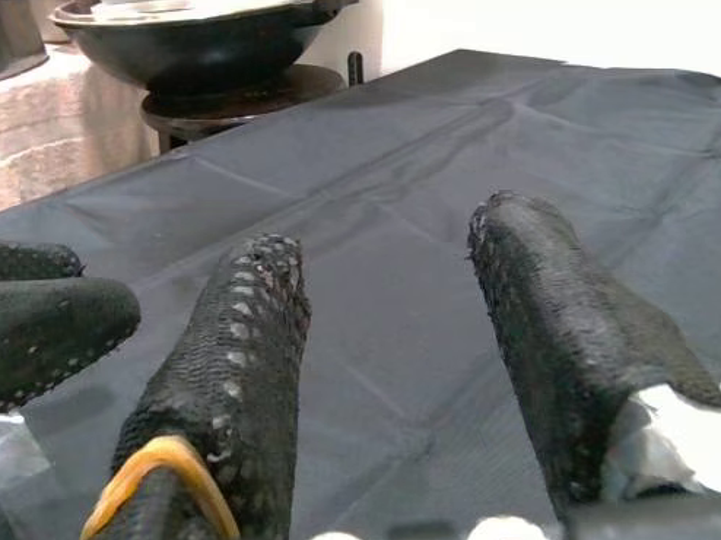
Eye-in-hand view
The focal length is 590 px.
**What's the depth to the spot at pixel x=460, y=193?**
Approximately 446 mm.

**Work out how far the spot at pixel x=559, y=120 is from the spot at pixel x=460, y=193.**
Approximately 176 mm.

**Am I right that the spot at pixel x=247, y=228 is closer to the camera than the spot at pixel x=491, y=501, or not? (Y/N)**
N.

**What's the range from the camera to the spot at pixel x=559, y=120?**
Approximately 555 mm.

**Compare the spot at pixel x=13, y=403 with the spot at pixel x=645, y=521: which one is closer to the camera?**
The spot at pixel x=645, y=521.

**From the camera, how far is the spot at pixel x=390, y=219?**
Approximately 424 mm.

